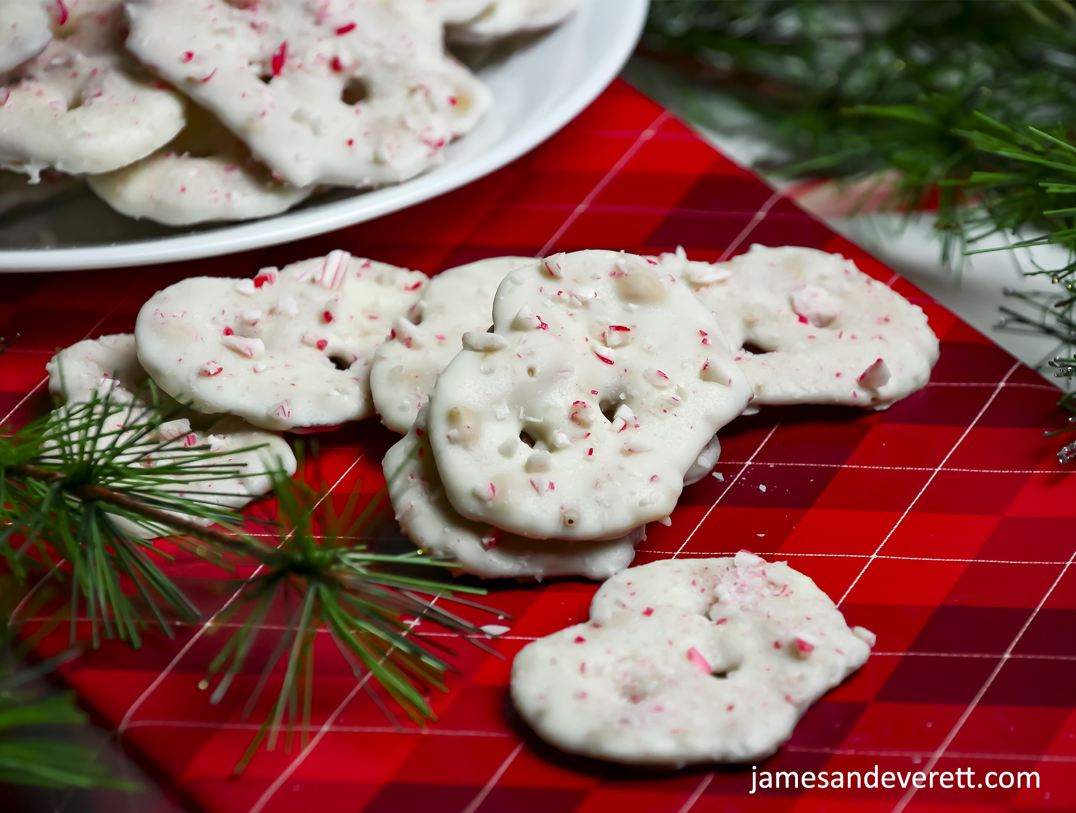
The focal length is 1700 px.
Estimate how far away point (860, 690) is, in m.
0.264
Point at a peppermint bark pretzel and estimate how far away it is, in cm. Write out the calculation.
Position in the image: (688, 663)
Opposite edges: (515, 699), (872, 634)
Size in the image = √((872 - 515)² + (699 - 634)²) = 363 px
Actual size ≈ 5.5 cm
Distance = focal length × actual size / size in the image = 1700 × 5.5 / 363 = 25.8 cm
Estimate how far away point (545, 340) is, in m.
0.279
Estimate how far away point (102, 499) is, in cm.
26.3
